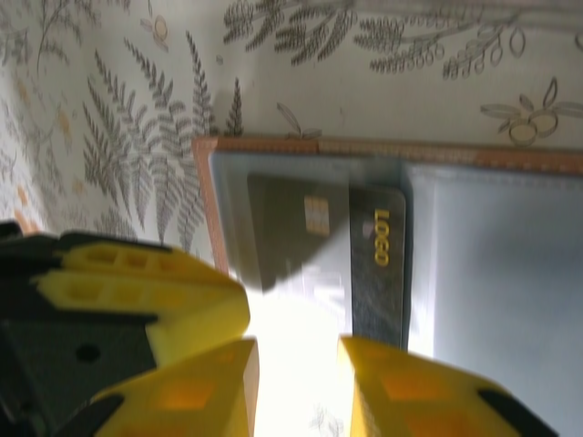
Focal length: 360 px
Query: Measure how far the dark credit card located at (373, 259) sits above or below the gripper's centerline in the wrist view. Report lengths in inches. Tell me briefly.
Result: Offset is 0.7 inches up.
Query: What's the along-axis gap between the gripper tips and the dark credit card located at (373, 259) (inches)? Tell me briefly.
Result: Looks like 0.7 inches.
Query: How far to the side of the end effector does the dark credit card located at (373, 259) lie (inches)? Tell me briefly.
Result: Maybe 0.9 inches right.
